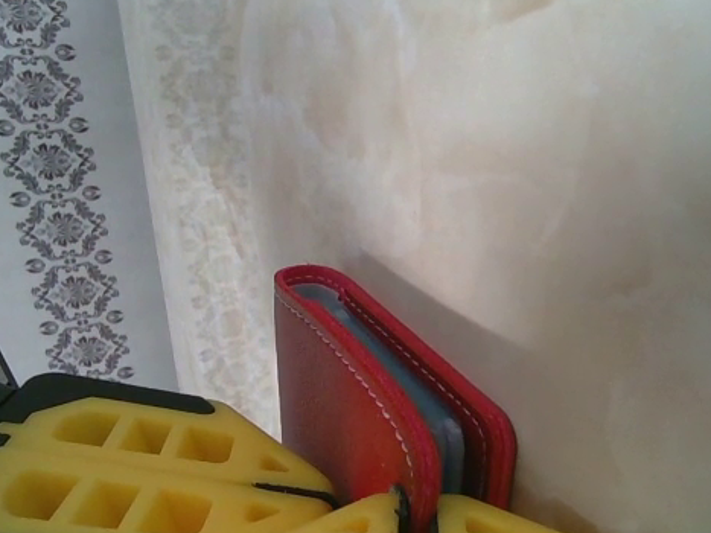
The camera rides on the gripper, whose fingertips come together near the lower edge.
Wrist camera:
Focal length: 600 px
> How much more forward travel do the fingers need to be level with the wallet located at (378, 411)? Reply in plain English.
Measured along the approach axis, the fingertips are short of the wallet located at (378, 411) by 0.4 in.
